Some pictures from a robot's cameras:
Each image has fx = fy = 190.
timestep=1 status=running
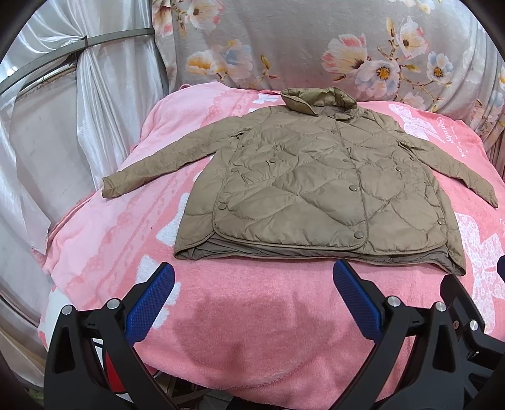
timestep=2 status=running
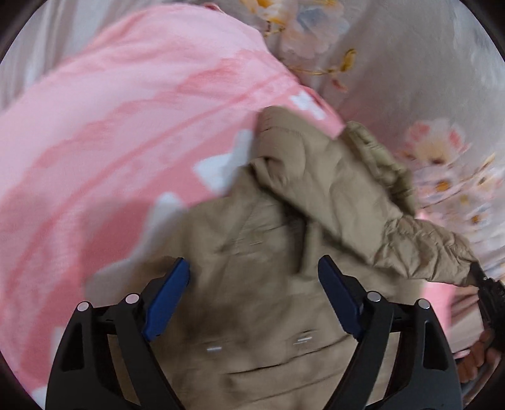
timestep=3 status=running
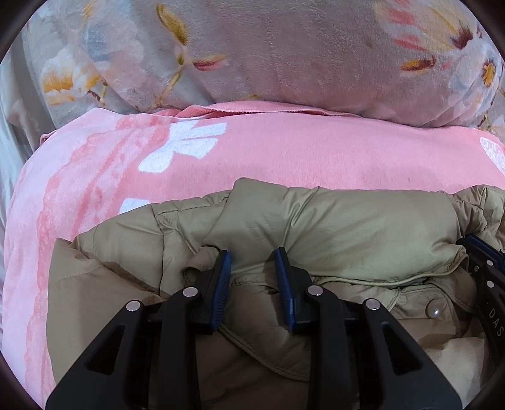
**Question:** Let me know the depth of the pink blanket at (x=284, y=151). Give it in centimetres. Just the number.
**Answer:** 18.3

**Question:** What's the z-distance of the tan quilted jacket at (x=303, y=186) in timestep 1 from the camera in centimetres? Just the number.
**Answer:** 29.8

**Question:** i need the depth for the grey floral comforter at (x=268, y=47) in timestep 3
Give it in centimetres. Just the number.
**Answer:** 16.4

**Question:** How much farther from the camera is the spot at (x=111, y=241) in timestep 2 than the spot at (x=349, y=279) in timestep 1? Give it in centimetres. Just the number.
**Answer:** 3.7

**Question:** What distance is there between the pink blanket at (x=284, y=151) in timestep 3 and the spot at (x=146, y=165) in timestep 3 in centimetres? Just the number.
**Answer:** 15.5

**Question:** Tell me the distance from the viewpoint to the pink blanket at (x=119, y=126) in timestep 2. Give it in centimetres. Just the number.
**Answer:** 17.3

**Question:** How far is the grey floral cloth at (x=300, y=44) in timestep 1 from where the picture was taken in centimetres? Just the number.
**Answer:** 49.6

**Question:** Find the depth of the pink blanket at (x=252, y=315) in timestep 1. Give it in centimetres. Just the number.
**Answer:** 20.7

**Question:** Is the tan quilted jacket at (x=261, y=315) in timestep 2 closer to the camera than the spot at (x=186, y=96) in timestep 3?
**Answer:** Yes

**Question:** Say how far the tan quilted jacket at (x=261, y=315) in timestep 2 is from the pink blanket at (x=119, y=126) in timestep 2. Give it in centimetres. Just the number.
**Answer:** 24.2

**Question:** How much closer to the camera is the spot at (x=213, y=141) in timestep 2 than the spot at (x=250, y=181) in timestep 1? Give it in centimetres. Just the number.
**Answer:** 11.9

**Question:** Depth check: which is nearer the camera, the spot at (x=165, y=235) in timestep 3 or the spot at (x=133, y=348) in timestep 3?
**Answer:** spot at (x=133, y=348) in timestep 3

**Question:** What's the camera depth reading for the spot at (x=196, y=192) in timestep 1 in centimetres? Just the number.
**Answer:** 35.1

